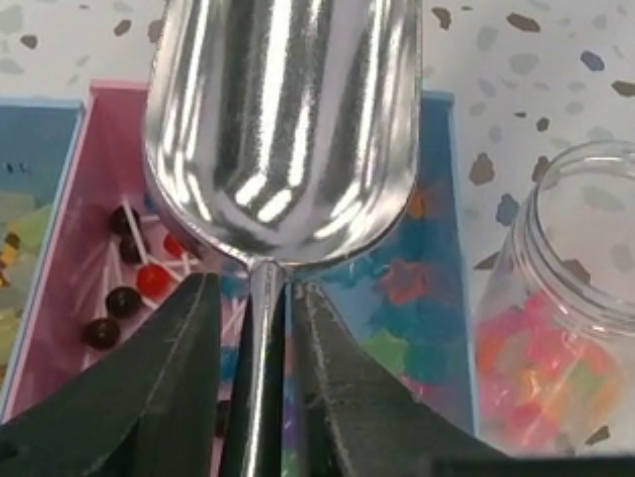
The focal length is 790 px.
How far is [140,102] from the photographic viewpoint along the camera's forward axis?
319mm

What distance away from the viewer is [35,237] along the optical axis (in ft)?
1.128

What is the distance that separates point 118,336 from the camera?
0.330 m

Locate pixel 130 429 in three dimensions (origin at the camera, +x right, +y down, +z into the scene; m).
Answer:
(-0.019, 0.020, 0.083)

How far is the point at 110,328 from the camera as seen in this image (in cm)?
32.7

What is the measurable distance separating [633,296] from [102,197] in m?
0.213

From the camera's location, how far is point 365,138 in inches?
6.45

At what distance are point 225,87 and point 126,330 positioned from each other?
19.2 centimetres

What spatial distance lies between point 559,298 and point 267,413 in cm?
14.2

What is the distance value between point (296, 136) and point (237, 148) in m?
0.013

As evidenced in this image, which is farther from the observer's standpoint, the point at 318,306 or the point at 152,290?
the point at 152,290

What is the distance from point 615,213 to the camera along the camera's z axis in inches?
9.71

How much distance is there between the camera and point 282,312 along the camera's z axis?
0.137m

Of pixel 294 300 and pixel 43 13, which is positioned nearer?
pixel 294 300

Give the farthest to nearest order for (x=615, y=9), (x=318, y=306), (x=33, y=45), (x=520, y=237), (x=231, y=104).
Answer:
(x=615, y=9) > (x=33, y=45) > (x=520, y=237) > (x=231, y=104) > (x=318, y=306)

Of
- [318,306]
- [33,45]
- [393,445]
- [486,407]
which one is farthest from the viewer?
[33,45]

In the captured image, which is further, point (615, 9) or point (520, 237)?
point (615, 9)

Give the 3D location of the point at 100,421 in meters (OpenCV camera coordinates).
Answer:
(-0.023, 0.019, 0.084)

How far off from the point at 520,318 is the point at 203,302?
0.510 feet

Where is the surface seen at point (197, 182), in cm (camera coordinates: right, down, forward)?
(-2.4, -1.1, 15.4)

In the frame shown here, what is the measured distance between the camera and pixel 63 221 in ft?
0.938

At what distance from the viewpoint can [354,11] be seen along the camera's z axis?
184mm
